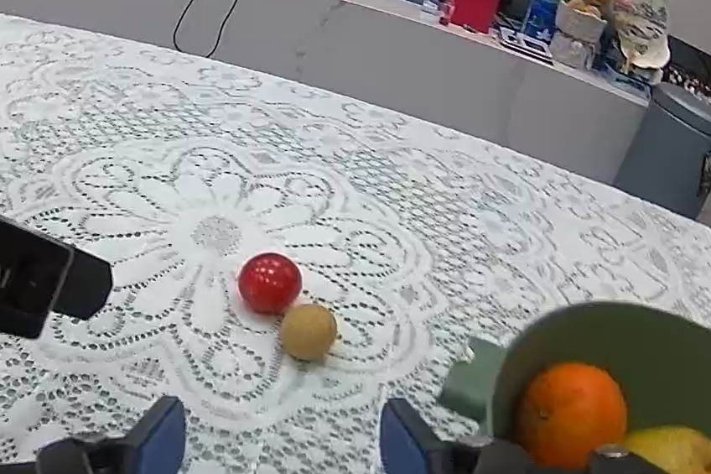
Direction check: does moving the tan-brown round fruit seen at (306, 327) to the yellow fruit seen at (683, 452) mean going left or right in the image?
(A) right (B) left
-> (A)
To reach where the yellow fruit seen at (683, 452) sits, must the tan-brown round fruit seen at (306, 327) move closer to the camera or farther from the camera?
(A) closer (B) farther
-> (A)
To bring the orange seen at (572, 410) to the tan-brown round fruit seen at (306, 327), is the motion to the right or to the left in the image?
(A) left (B) right
-> (A)
the move from the red fruit seen at (269, 278) to the orange seen at (572, 410) in camera left/right, up/down, forward/back?
(A) left 11 centimeters, then up 4 centimeters, then back 10 centimeters (B) right 11 centimeters, then up 4 centimeters, then back 10 centimeters (C) right 11 centimeters, then down 4 centimeters, then back 10 centimeters (D) left 11 centimeters, then down 4 centimeters, then back 10 centimeters
-> (C)
To land on the red fruit seen at (269, 278), should the yellow fruit seen at (683, 452) move up or down on screen?
(A) down (B) up
-> (B)
Based on the image, is the tan-brown round fruit seen at (306, 327) less than 6 centimeters across?
(A) No (B) Yes
-> (B)
